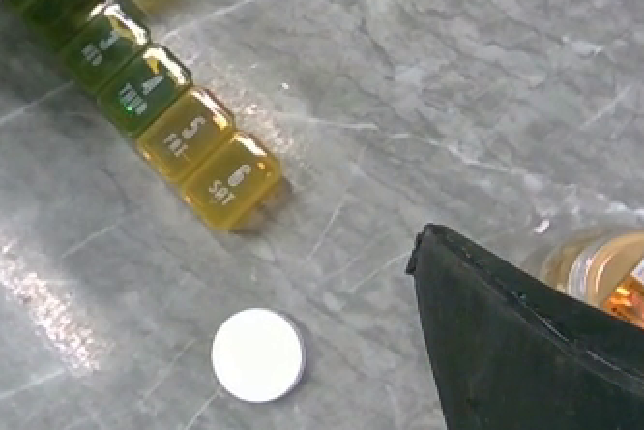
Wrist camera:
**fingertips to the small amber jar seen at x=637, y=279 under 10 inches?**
Yes.

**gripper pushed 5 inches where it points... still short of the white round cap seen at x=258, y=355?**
No.

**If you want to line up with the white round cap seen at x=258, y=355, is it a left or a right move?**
Right.

